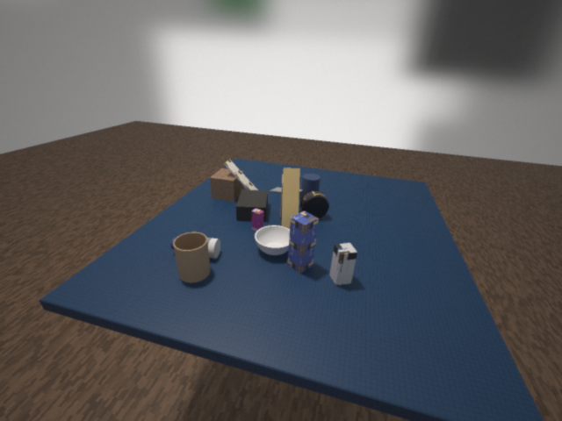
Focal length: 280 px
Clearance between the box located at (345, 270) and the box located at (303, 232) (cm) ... 4.7
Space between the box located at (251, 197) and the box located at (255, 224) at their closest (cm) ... 3.5
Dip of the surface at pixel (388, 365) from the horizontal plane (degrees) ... 0
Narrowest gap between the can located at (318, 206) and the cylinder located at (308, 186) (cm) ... 12.0
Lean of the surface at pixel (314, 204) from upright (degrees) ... 0
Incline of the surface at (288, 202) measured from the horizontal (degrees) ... 58
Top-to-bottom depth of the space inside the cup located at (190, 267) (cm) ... 7.6
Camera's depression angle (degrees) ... 28
